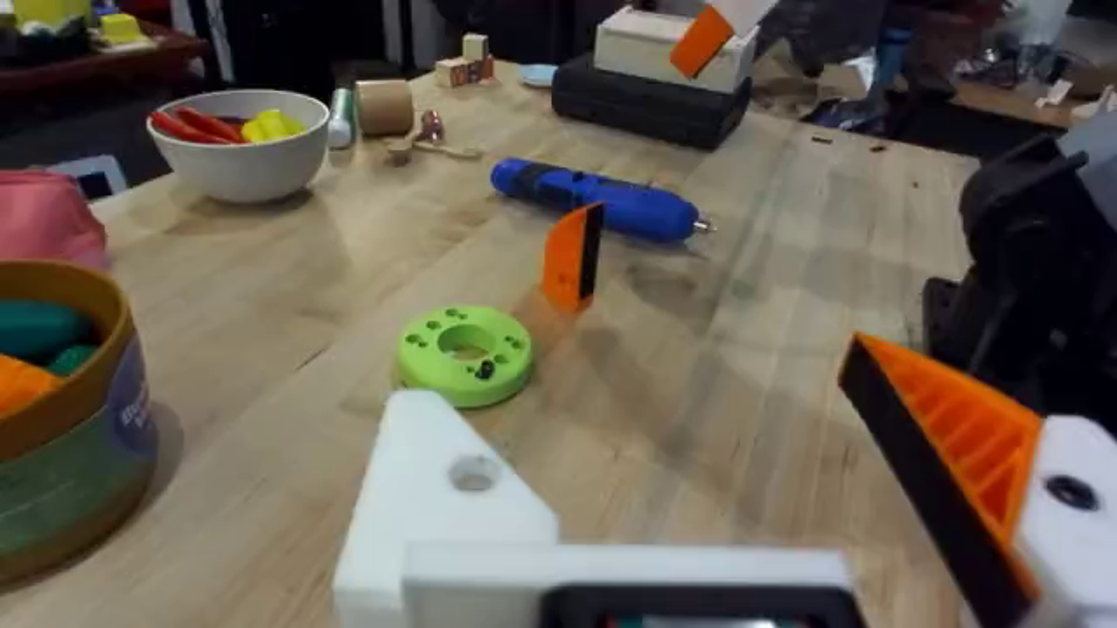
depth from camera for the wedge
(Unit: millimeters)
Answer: 472
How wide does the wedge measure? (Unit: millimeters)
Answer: 41
